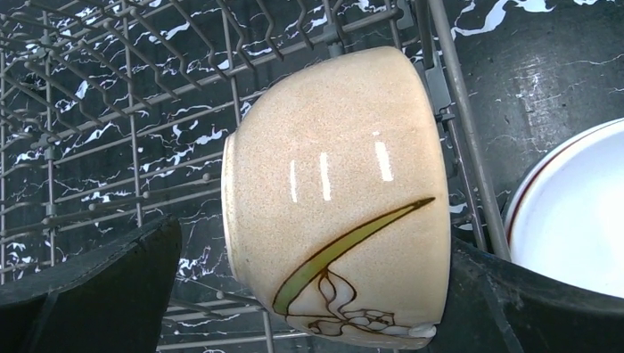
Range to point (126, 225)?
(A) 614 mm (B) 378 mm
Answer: (B)
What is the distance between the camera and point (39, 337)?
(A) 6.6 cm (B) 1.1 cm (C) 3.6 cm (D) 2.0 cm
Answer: (A)
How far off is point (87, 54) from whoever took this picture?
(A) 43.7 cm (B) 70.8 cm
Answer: (A)
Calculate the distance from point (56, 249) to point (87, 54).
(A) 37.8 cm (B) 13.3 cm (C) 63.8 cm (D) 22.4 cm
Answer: (D)
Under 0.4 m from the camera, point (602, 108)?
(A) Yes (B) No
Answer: (A)
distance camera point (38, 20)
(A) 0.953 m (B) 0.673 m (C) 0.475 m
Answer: (C)
